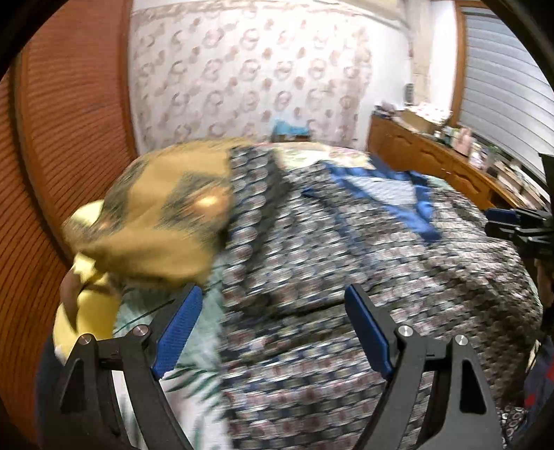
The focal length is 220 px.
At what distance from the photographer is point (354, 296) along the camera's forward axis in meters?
0.098

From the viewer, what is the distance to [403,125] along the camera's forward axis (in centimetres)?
157.0

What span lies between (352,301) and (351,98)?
2.275 meters

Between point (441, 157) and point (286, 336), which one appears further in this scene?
point (441, 157)

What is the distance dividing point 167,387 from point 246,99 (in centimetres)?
206.4

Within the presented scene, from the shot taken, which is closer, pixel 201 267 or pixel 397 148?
pixel 201 267

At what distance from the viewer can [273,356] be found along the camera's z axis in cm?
14.1

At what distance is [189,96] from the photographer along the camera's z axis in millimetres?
1591

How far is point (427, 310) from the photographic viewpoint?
171 millimetres

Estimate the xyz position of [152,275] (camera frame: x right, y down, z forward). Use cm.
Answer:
(-10.0, 4.0, 15.0)

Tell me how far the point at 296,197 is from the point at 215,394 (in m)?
0.256

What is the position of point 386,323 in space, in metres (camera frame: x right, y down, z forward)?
(0.045, 0.040, 0.074)

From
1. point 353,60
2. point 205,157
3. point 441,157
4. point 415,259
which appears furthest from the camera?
point 353,60

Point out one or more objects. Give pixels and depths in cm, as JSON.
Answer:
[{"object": "folded mustard cloth", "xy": [166, 224], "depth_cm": 17.6}, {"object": "leaf-print fabric", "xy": [194, 350], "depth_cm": 13.9}]

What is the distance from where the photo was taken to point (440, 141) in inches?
54.02

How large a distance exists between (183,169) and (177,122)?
75.00 inches

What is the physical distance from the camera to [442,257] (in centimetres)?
22.6

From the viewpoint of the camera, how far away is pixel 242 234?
0.199 m
